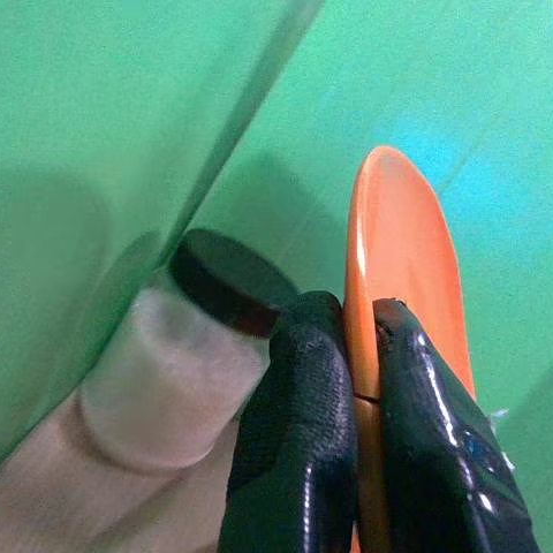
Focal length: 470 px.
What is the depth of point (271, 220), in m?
0.387
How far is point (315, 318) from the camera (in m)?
0.074
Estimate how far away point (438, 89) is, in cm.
36.0
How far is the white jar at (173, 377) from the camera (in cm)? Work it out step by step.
True size ≈ 17.6 cm
Opposite edges: (121, 462), (251, 252)
Apparent size = √((251 − 121)² + (462 − 252)²) = 247 px
Distance from the camera = focal length × true size ÷ apparent size = 470 × 17.6 ÷ 247 = 33.5 cm
